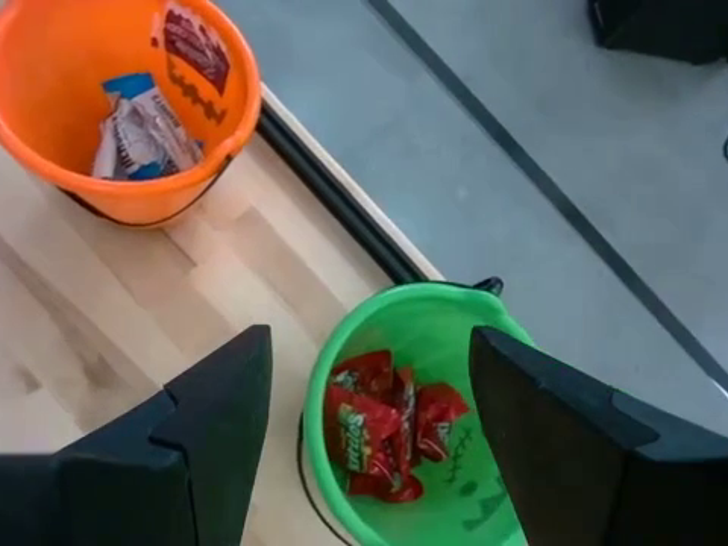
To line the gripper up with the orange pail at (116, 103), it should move 19.4 centimetres left and 4.0 centimetres up.
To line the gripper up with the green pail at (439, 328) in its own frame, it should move 6.3 centimetres right and 11.2 centimetres down.
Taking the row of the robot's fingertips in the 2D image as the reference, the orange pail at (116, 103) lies above it.
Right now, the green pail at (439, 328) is 26.1 centimetres from the gripper tips.
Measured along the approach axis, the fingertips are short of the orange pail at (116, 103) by 33.3 centimetres.
